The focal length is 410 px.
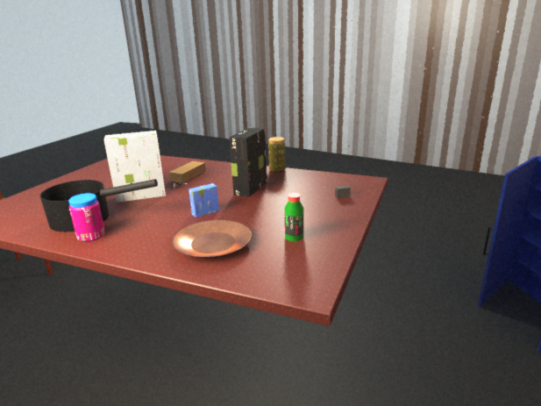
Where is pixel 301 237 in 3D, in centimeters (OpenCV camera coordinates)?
(8.0, 8.9, 105.5)

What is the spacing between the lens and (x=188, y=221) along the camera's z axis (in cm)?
118.3

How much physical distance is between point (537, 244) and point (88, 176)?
227.2 cm

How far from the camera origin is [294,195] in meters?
1.024

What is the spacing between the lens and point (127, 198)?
1.337 metres

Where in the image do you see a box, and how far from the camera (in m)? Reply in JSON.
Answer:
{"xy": [203, 200], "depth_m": 1.200}

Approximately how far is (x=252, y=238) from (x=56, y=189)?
0.631 metres

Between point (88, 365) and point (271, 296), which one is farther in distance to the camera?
point (88, 365)

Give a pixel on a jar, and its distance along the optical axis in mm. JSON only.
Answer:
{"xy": [87, 217], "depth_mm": 1058}

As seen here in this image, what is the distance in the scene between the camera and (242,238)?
1.053 meters

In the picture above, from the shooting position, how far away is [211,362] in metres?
1.917

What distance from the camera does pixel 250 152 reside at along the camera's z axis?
1300 mm

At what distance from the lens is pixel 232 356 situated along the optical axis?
1.949 m

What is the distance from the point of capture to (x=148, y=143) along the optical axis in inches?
50.86

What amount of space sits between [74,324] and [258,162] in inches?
60.34

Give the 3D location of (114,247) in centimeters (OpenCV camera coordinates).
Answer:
(-40.3, 11.5, 105.2)

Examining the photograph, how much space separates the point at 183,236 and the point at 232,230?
130 millimetres

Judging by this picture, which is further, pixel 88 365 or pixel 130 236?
pixel 88 365

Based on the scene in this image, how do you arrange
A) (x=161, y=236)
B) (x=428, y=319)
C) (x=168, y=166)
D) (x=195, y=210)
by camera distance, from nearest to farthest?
(x=161, y=236) < (x=195, y=210) < (x=168, y=166) < (x=428, y=319)
